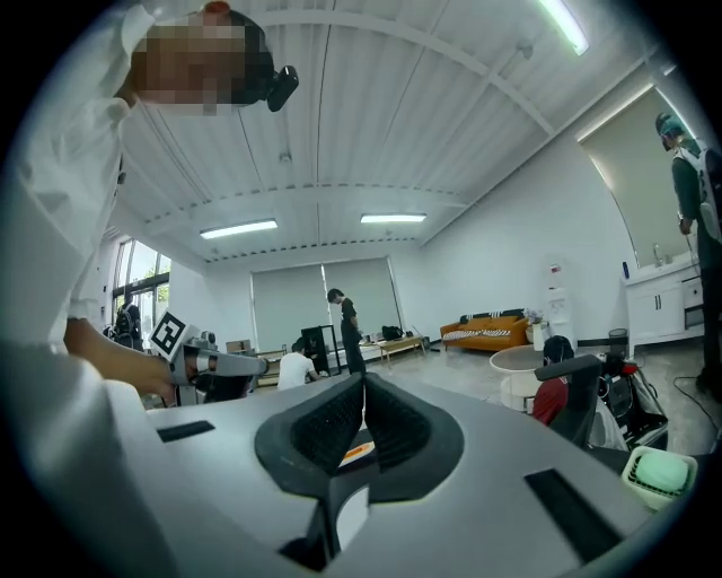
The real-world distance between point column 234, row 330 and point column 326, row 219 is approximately 323 centimeters.
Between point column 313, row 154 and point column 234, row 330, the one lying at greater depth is point column 234, row 330.
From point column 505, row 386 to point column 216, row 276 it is 549 centimeters.
